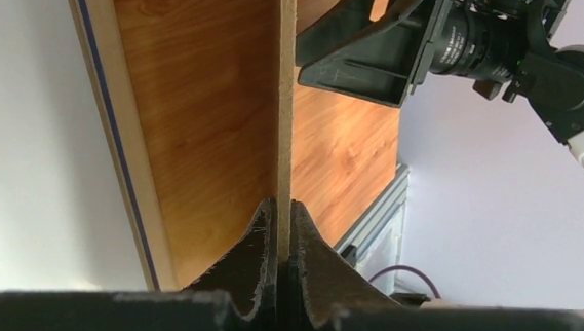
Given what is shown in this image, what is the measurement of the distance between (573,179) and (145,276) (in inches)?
23.92

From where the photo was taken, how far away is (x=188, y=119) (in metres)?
0.316

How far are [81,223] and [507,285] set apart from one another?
75.8 centimetres

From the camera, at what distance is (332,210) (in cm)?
56.3

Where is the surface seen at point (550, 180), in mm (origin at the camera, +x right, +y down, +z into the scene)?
(385, 22, 662)

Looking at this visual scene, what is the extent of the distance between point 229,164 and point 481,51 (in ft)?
0.747

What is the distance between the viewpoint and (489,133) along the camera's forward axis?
680mm

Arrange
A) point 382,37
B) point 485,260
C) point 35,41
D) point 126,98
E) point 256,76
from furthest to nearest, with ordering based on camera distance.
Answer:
point 485,260
point 256,76
point 382,37
point 126,98
point 35,41

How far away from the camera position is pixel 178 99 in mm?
302

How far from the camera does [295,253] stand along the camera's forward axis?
3.85 inches

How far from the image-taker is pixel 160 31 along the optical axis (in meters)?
0.274

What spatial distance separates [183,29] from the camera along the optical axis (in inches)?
11.35

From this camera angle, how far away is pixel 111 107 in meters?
0.246

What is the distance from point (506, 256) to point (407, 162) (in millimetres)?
232

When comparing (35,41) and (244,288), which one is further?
(35,41)

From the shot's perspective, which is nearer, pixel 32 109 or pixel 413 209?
pixel 32 109

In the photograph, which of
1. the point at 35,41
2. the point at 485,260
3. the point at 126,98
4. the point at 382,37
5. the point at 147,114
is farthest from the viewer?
the point at 485,260

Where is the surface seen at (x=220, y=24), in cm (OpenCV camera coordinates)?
(-5.2, -10.1, 31.4)

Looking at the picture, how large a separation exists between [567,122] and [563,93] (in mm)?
25

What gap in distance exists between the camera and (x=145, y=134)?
0.945 feet

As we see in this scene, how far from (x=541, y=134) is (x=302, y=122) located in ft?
1.304

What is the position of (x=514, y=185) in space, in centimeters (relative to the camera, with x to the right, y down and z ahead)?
(34.9, 3.1, 69.8)

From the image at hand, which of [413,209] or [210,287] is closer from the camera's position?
[210,287]
